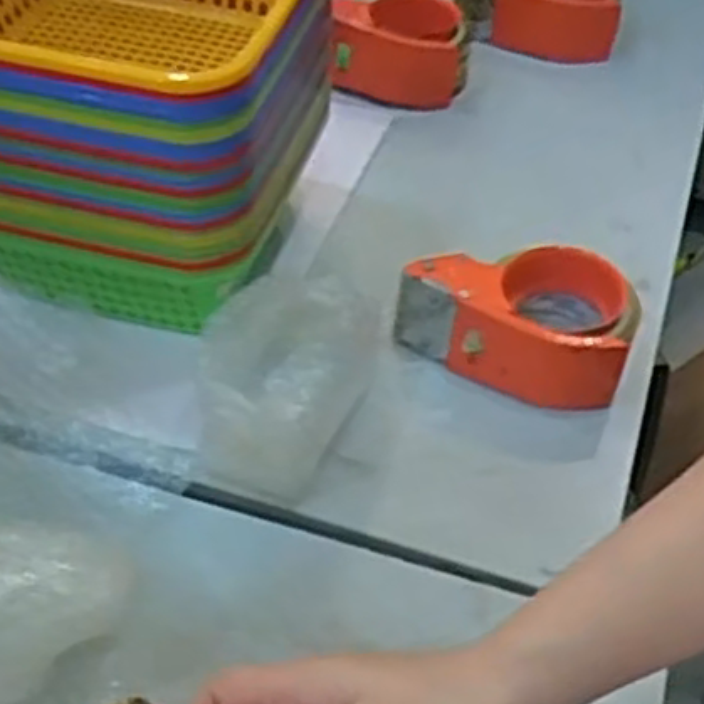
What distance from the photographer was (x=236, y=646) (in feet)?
1.908

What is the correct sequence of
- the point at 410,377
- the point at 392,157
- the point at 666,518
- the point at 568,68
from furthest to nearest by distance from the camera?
the point at 568,68, the point at 392,157, the point at 410,377, the point at 666,518

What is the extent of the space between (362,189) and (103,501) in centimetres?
34.1

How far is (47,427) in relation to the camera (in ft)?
2.177

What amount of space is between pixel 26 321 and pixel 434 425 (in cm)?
26.0

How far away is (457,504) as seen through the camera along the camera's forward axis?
2.131ft

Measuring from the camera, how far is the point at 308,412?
61.4 centimetres

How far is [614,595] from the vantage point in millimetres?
391

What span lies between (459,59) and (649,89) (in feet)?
0.605

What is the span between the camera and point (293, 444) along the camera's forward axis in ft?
2.037

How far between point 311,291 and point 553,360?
15.6 cm

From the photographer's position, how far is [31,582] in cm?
49.1

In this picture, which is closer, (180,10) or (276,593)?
(276,593)

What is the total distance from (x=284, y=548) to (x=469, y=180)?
1.267ft

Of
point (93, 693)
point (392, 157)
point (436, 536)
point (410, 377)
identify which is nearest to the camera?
point (93, 693)

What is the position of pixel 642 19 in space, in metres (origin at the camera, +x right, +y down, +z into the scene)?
(0.280, -0.320, 1.052)

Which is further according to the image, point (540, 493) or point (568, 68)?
point (568, 68)

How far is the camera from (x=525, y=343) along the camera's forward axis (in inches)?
26.79

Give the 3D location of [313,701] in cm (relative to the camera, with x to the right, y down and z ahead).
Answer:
(-1.4, 12.5, 40.3)

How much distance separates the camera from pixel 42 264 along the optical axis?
2.256ft

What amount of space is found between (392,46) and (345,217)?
184 millimetres

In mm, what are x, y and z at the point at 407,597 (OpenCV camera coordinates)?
(30, 132, 601)

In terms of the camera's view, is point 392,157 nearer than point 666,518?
No
